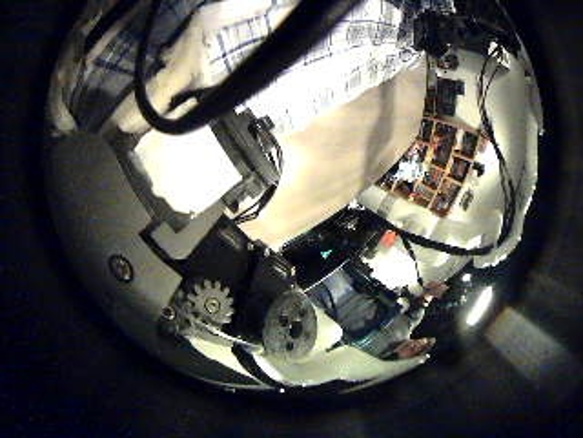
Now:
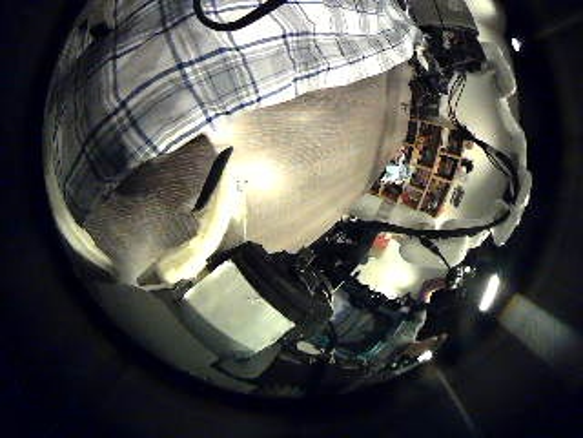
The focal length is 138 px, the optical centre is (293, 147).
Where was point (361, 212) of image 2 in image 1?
[367, 203]
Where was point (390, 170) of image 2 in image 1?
[403, 167]
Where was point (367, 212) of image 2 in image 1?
[372, 203]
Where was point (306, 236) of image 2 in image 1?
[321, 212]
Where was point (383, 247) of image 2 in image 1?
[391, 242]
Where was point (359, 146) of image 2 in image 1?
[364, 149]
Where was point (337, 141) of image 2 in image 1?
[346, 146]
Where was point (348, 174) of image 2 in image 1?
[354, 169]
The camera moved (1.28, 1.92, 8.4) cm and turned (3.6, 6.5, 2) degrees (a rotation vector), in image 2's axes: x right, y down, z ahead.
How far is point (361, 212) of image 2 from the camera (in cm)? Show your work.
Same point in image 1: (367, 203)
Lens distortion: too large to triangulate
Depth by eye ≈ 39.7 cm
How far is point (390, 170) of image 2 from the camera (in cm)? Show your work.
Same point in image 1: (403, 167)
Lens distortion: too large to triangulate
Depth by eye ≈ 136.0 cm
